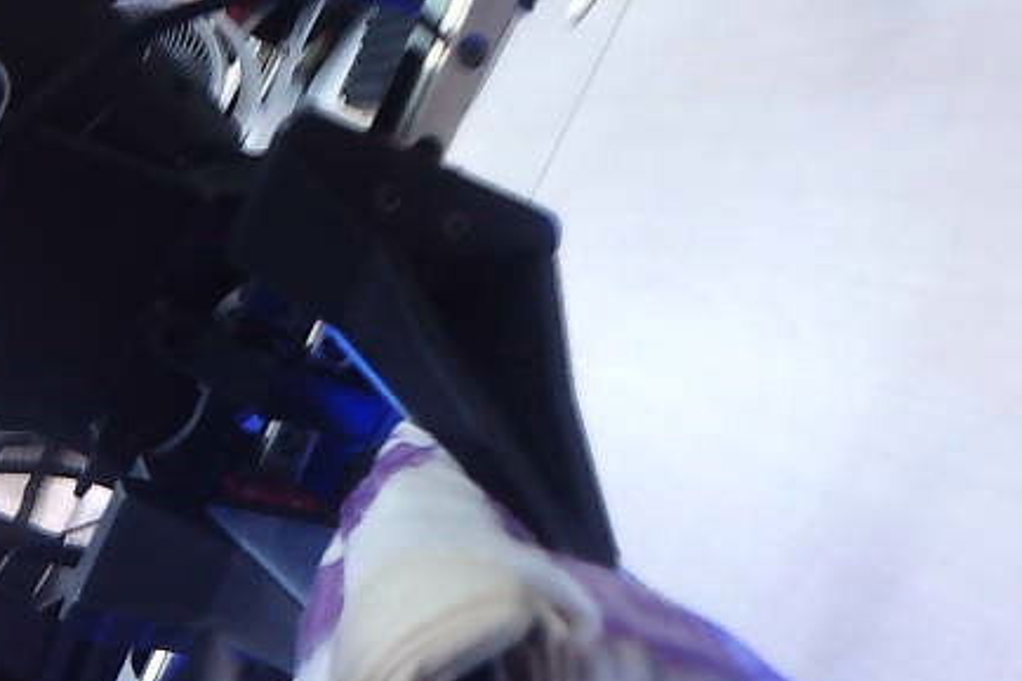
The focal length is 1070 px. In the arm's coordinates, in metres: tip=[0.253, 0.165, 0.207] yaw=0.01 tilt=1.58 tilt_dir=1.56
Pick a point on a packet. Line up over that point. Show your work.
Packet: at (465, 627)
Spot straight below the gripper: below the picture
Error right in the picture ≈ 0.012 m
Error up in the picture ≈ -0.004 m
Picture right, in the arm's axes = (cos(yaw), sin(yaw)) = (cos(0.01), sin(0.01)) = (1.000, 0.010)
Picture up, in the arm's axes = (-sin(yaw), cos(yaw)) = (-0.010, 1.000)
Move = error right · picture right + error up · picture up = 0.012 · (1.000, 0.010) + (-0.004) · (-0.010, 1.000) = (0.012, -0.004) m
Target = tip + move = (0.253, 0.165) + (0.012, -0.004) = (0.265, 0.161) m
Length of the move = √(0.012² + (-0.004)²) = 0.013 m
Lined up to begin with (within 0.02 m)? 0.013 < 0.02, so yes
